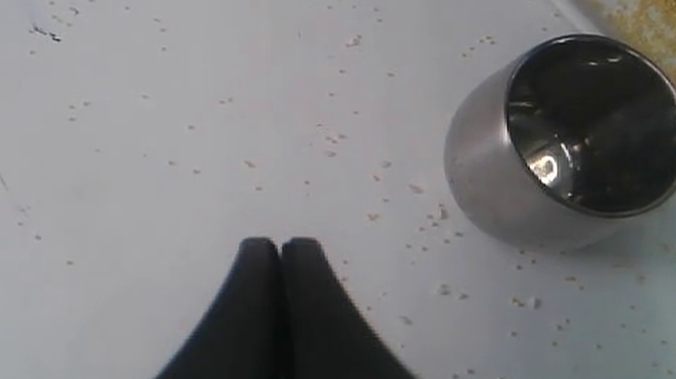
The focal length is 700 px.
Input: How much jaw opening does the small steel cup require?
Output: about 3.7 inches
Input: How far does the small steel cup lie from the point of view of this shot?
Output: about 12.2 inches
